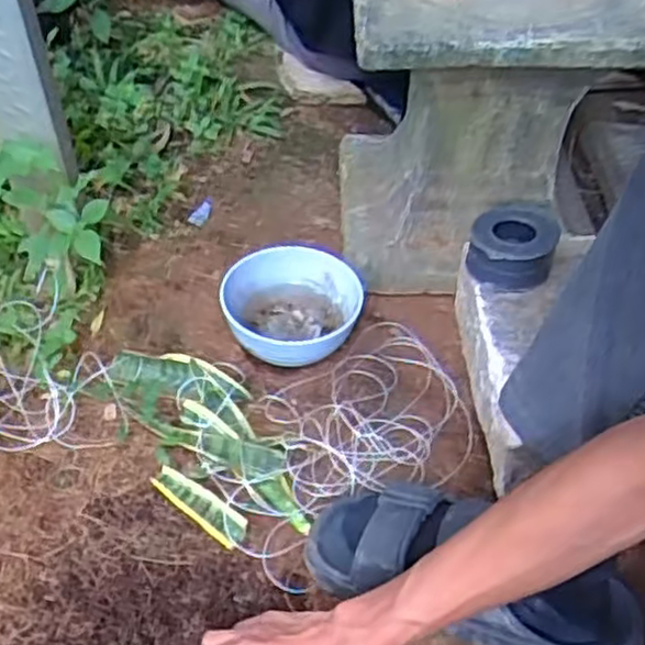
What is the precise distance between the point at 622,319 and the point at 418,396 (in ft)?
1.220

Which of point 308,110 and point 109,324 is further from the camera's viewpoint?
point 308,110

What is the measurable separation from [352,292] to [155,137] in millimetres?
471

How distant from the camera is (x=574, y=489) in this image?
0.447m

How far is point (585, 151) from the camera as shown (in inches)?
46.39

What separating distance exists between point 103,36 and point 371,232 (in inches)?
27.71

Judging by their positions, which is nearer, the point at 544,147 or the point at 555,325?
the point at 555,325

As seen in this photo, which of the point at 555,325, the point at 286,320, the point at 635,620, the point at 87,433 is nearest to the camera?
the point at 555,325

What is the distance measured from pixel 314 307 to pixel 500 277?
0.698ft

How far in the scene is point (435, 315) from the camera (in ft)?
3.068

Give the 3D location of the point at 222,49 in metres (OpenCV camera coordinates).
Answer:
(-0.175, -0.468, 1.406)

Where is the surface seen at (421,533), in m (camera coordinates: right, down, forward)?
(0.082, 0.176, 0.654)

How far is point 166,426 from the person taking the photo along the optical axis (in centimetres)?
77.7

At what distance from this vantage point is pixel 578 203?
3.746ft

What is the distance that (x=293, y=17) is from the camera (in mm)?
1258

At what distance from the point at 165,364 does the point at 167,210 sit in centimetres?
29.8

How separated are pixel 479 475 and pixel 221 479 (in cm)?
25.3

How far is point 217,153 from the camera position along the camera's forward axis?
1151 millimetres

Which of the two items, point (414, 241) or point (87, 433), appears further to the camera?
point (414, 241)

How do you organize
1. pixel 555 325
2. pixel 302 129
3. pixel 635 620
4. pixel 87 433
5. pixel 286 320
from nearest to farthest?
pixel 555 325, pixel 635 620, pixel 87 433, pixel 286 320, pixel 302 129

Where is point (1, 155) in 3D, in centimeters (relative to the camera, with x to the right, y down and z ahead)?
(-33.7, -17.5, 82.8)

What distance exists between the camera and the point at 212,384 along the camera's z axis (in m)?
0.818

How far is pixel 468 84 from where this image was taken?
858mm
